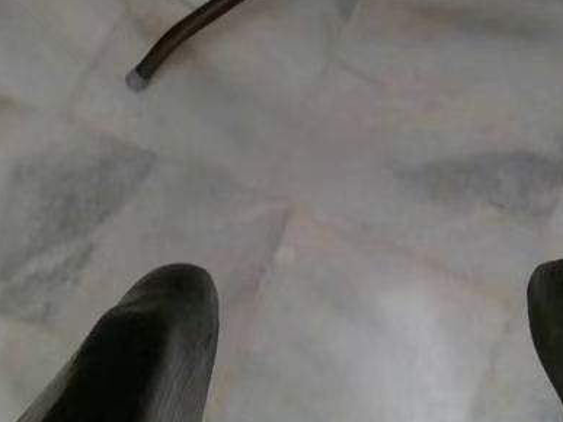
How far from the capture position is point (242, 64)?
2.538ft

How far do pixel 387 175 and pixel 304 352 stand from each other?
0.23m

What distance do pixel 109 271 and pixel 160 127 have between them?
0.19 meters

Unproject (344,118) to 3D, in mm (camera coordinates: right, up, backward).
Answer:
(78, 113, -735)

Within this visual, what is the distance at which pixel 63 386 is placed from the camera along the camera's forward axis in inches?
2.59

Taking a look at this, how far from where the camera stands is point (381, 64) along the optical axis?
757 millimetres

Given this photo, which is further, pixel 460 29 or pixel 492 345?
pixel 460 29

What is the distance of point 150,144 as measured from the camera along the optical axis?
0.75m

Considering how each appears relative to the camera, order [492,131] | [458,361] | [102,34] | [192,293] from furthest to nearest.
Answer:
[102,34]
[492,131]
[458,361]
[192,293]

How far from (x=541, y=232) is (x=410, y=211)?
15.1 cm

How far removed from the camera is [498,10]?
776 millimetres

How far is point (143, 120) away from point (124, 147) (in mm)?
43

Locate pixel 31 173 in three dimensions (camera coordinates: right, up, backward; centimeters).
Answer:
(-31.4, 4.6, -75.4)

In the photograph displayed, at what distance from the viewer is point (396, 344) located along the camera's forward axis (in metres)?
0.65

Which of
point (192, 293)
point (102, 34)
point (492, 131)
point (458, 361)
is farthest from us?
point (102, 34)

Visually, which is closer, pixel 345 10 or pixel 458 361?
pixel 458 361

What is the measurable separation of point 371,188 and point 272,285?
165 millimetres

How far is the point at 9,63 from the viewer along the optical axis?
0.83 meters

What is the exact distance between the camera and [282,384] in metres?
0.64

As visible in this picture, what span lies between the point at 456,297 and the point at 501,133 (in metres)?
0.21

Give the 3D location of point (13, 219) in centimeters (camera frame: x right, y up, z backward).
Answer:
(-32.8, -1.1, -73.4)

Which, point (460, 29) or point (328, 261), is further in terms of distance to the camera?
point (460, 29)

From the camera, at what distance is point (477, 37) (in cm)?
76.4
